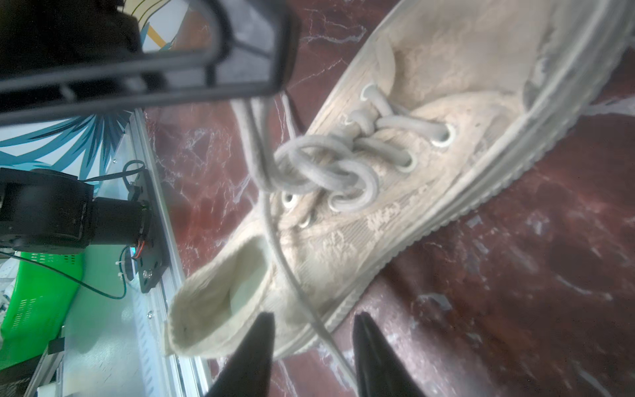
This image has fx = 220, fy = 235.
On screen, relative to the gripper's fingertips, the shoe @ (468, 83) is higher.
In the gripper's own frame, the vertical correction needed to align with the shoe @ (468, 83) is 8.5cm up.
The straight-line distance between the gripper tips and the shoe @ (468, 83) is 11.3cm.
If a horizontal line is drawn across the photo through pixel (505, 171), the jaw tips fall below it.
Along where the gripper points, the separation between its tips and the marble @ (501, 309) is 1.0cm.
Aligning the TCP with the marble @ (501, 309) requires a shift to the right.
